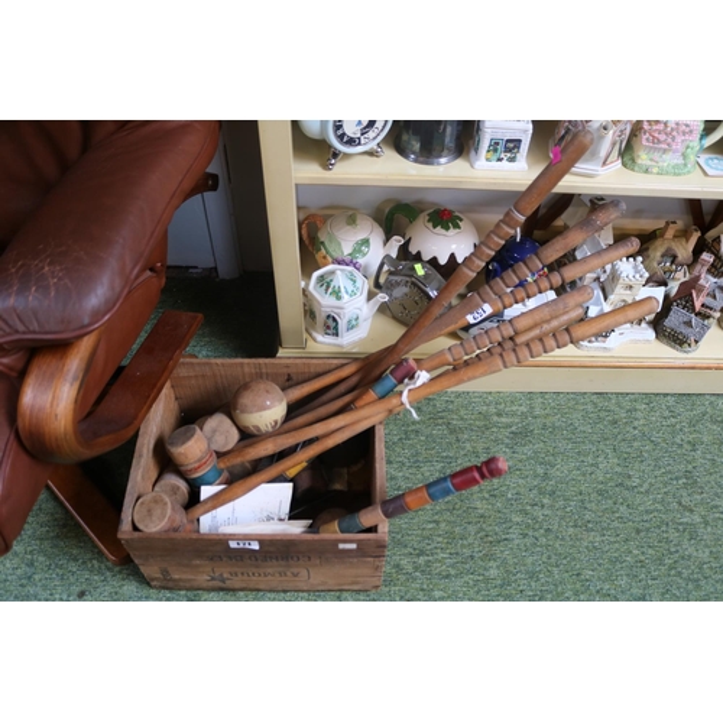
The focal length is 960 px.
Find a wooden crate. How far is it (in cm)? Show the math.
Pixel: (246, 550)
Edges: (156, 402), (327, 587)
Apparent size = sqrt((327 - 156)^2 + (587 - 402)^2) = 252 px
Actual size ≈ 44.8 cm
Distance = focal length * actual size / apparent size = 960 * 44.8 / 252 = 170.7 cm
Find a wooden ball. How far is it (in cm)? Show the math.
Pixel: (259, 407)
Edges: (234, 421), (282, 392)
Apparent size = sqrt((282 - 234)^2 + (421 - 392)^2) = 56 px
Actual size ≈ 10.0 cm
Distance = focal length * actual size / apparent size = 960 * 10.0 / 56 = 171.4 cm
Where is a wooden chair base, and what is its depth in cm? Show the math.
Pixel: (138, 404)
Edges: (83, 528), (175, 311)
Apparent size = sqrt((175 - 83)^2 + (528 - 311)^2) = 236 px
Actual size ≈ 43.4 cm
Distance = focal length * actual size / apparent size = 960 * 43.4 / 236 = 176.5 cm
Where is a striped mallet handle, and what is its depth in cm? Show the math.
Pixel: (417, 498)
Edges: (320, 534), (506, 463)
Apparent size = sqrt((506 - 320)^2 + (534 - 463)^2) = 199 px
Actual size ≈ 32.1 cm
Distance = focal length * actual size / apparent size = 960 * 32.1 / 199 = 154.9 cm
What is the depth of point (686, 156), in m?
1.817
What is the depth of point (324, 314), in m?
1.976
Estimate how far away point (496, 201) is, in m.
2.152
